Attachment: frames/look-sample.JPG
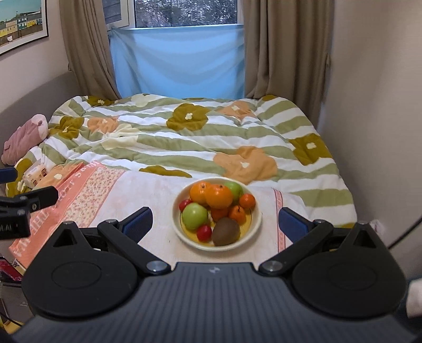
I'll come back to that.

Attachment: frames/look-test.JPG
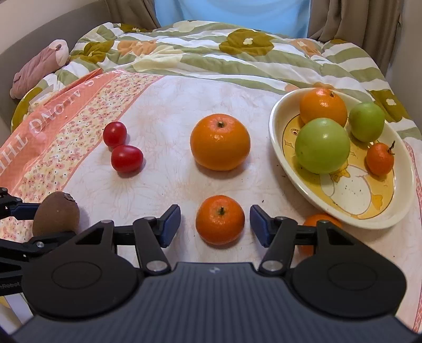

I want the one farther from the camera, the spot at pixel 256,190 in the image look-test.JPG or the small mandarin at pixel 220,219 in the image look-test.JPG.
The spot at pixel 256,190 in the image look-test.JPG.
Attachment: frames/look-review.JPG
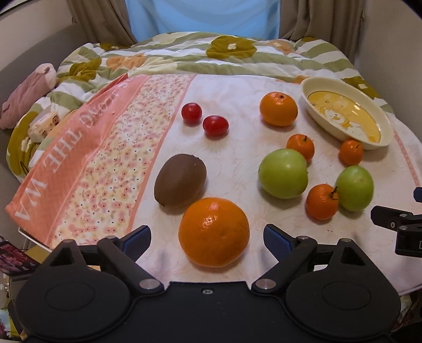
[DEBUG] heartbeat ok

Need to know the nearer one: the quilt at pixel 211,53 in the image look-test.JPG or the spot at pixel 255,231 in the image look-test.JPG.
The spot at pixel 255,231 in the image look-test.JPG.
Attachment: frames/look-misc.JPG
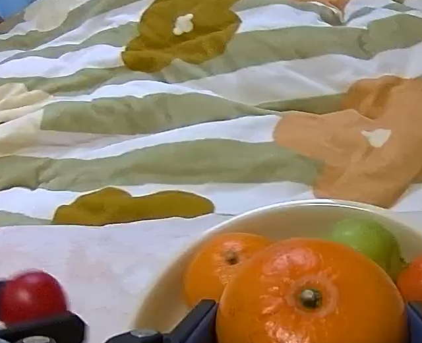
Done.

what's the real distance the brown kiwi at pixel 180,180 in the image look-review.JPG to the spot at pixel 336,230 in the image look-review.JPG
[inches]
About 7.1 inches.
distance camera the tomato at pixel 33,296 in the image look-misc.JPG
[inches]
About 7.3 inches.
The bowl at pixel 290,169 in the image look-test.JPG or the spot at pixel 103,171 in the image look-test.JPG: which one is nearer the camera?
The bowl at pixel 290,169 in the image look-test.JPG.
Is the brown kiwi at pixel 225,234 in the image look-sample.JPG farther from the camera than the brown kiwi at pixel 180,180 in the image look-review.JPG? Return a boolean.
True
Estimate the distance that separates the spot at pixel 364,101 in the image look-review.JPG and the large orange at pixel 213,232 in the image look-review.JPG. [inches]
About 16.1 inches.
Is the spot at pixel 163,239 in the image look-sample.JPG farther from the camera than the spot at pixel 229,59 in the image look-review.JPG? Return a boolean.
False
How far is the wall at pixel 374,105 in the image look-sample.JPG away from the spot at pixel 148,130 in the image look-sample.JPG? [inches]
About 47.8 inches.
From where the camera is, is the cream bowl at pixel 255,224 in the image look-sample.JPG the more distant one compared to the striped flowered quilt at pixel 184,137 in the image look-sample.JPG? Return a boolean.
False
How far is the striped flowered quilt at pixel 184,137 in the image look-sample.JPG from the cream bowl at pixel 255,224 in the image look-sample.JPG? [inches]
About 27.4 inches.
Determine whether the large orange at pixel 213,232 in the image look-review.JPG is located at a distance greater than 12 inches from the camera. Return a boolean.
False
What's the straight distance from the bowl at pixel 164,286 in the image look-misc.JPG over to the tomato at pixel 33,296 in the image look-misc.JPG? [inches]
About 4.2 inches.
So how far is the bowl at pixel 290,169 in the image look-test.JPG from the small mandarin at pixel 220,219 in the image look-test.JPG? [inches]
About 2.8 inches.
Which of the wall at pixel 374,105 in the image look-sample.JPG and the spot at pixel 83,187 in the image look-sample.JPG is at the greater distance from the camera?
The wall at pixel 374,105 in the image look-sample.JPG.
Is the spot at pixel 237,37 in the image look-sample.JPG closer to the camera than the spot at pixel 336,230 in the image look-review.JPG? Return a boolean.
False
